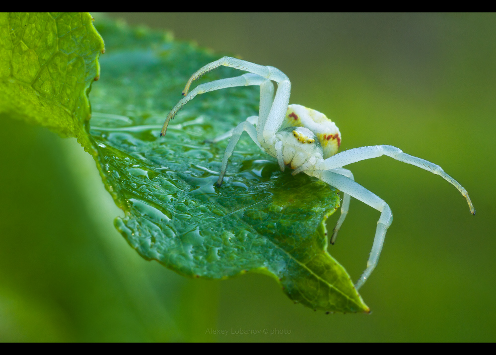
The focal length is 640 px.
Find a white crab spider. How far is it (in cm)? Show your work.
Pixel: (304, 143)
Edge pixels: (197, 71), (473, 212)
Size in pixels = √((473 - 197)² + (212 - 71)²) = 310 px
Real size ≈ 2.1 cm
Distance = focal length · real size / size in pixels = 640 · 2.1 / 310 = 4.3 cm
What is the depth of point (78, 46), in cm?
3.2
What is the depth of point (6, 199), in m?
0.035
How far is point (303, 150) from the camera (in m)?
0.042
